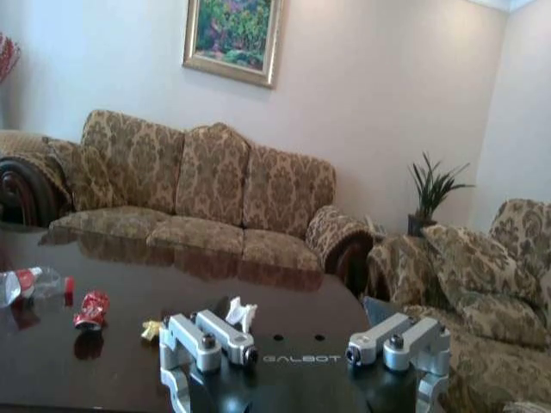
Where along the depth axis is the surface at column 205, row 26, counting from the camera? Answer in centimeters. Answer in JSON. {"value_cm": 240}
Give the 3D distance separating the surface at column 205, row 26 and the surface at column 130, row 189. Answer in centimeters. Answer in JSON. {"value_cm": 121}
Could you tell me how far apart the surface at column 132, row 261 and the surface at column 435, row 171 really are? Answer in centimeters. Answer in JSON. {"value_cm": 276}
